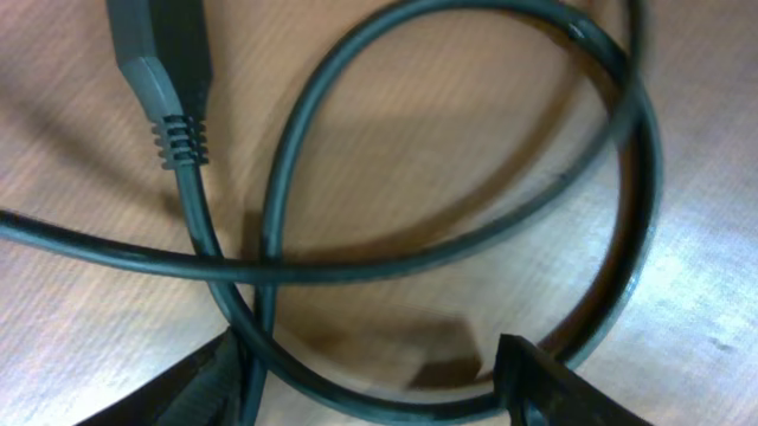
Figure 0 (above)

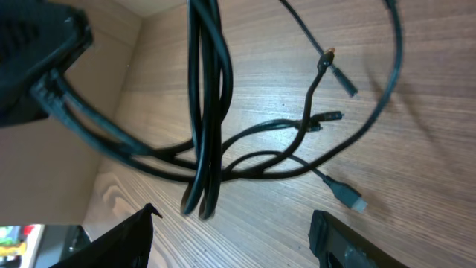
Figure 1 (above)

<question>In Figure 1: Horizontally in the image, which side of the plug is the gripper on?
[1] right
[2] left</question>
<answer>2</answer>
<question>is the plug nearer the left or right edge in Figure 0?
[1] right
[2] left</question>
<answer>2</answer>
